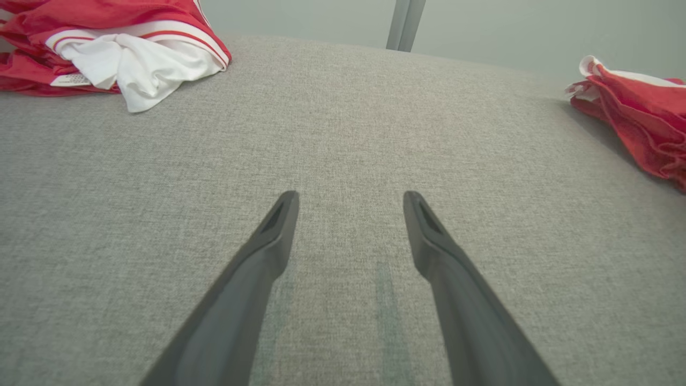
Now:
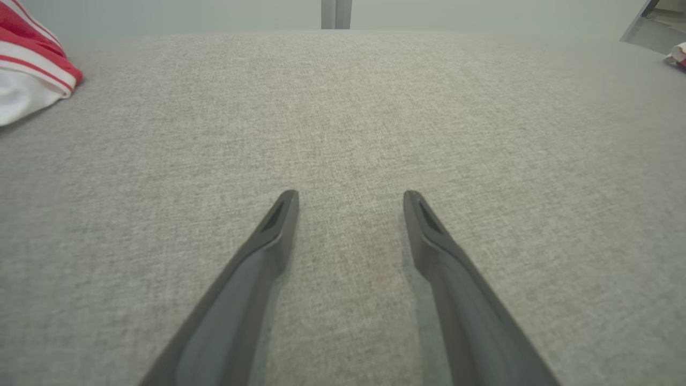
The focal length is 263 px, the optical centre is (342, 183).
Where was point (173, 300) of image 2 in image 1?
[304, 192]
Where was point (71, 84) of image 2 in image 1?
[226, 62]
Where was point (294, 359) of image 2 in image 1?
[365, 231]
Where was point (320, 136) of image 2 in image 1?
[388, 126]
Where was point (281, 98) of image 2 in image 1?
[363, 97]
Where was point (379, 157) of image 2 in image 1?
[425, 146]
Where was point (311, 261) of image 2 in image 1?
[378, 191]
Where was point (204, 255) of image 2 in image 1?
[319, 175]
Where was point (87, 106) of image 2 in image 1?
[239, 80]
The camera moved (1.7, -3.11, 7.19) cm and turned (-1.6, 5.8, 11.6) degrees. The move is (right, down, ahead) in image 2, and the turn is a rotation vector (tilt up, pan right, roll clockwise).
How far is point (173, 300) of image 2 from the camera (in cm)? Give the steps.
In image 1: (304, 192)
Lens distortion: small
With the camera's turn undone = (304, 192) rotated by (1.6, -5.8, -11.6) degrees = (278, 195)
Parallax in x = 278 − 173 = 105 px
Pixels from centre = 278 − 342 = -64 px
Depth = (focal length × move right − pixels from centre × move ahead) ÷ parallax = (263 × 1.7 − (-64) × 7.19) ÷ 105 = (447.1 − (-460.16)) ÷ 105 = 907.26 ÷ 105 = 8.6 cm
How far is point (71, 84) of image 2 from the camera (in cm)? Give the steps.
In image 1: (226, 62)
Lens distortion: too large to triangulate
Estimated depth ≈ 15.6 cm
